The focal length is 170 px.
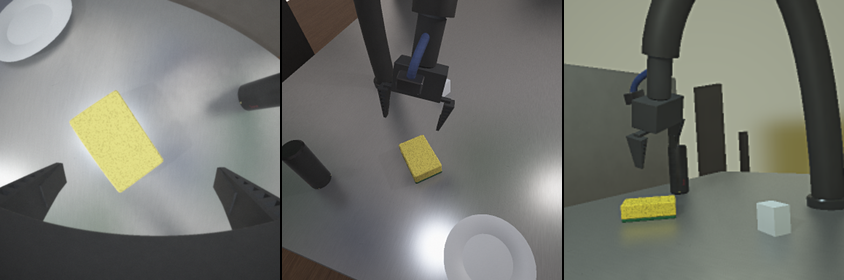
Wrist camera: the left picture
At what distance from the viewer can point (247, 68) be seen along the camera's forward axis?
10.75 inches

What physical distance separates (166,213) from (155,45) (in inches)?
10.49

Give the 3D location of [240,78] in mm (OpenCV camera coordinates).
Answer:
(190, -119, 269)

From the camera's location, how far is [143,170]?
8.00 inches

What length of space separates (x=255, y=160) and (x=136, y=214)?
251 mm

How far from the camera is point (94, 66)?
22.1 cm

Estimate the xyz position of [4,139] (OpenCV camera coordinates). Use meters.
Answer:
(-0.205, 0.000, 0.197)

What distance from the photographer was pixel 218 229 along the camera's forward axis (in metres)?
0.269

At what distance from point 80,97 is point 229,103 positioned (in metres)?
0.243

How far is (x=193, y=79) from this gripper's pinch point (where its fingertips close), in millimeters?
204

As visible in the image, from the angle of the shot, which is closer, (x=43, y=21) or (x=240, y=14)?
(x=43, y=21)

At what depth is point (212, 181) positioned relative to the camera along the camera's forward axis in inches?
10.28

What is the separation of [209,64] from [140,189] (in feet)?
0.774

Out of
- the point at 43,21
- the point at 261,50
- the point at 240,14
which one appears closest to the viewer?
the point at 43,21

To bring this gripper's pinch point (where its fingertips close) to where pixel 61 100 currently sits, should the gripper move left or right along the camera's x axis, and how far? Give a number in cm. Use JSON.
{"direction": "left", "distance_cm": 10.8}

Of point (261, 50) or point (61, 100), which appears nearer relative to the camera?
point (61, 100)

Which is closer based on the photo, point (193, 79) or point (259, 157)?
point (193, 79)

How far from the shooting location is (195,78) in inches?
9.86

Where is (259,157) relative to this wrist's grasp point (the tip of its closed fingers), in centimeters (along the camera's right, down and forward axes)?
(24.7, 1.0, 17.2)

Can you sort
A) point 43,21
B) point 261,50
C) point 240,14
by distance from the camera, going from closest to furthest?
point 43,21, point 261,50, point 240,14

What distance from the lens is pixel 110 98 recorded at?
19.4 cm

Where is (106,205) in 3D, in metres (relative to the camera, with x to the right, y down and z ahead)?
(-0.050, 0.095, 0.229)

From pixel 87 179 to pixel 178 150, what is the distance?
13.9cm

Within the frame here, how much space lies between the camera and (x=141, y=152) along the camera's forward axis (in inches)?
7.97

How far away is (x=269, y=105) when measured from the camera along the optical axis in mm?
209

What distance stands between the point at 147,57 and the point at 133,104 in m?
0.078
